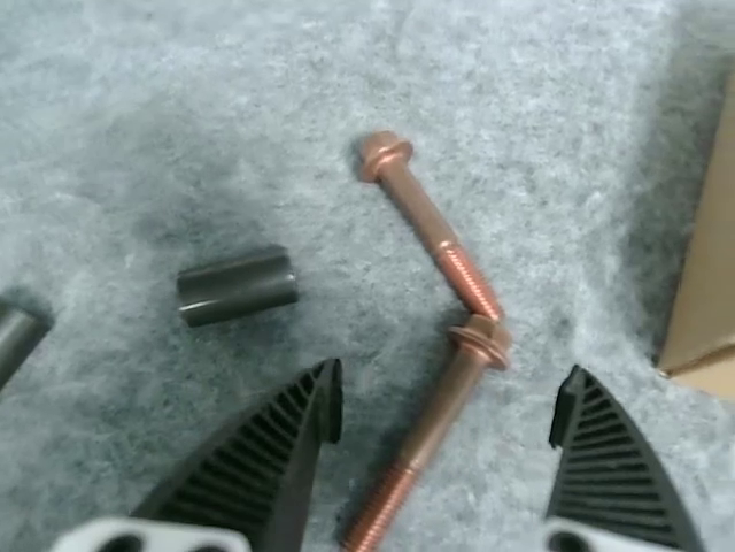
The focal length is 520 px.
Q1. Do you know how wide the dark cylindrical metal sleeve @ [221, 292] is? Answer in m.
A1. My estimate is 0.016 metres.

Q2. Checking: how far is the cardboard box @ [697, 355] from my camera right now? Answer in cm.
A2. 13.8 centimetres or so.

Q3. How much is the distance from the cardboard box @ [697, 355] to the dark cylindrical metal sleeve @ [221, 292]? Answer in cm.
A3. Close to 13.1 centimetres.

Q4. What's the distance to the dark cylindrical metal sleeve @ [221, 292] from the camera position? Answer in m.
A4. 0.148 metres, roughly.

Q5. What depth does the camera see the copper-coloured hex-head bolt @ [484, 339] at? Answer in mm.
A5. Close to 146 millimetres.

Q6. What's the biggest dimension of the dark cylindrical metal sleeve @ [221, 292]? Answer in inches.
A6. Best guess, 1.3 inches.

